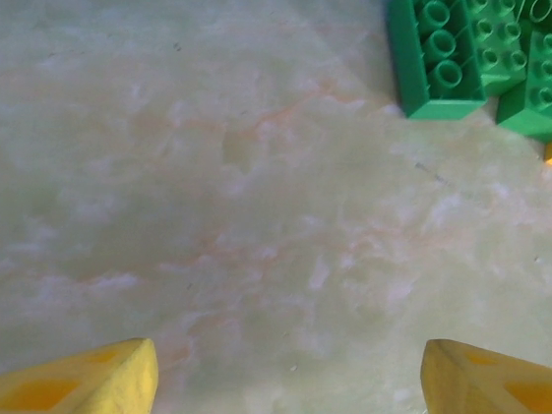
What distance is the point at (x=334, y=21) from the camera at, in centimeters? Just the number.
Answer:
19.8
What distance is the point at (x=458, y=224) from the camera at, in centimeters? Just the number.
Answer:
18.6
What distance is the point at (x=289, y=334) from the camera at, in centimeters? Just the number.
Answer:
15.9
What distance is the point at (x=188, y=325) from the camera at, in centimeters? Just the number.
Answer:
15.2
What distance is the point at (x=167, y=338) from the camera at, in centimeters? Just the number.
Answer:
15.0
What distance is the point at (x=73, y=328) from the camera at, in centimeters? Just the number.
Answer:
14.4
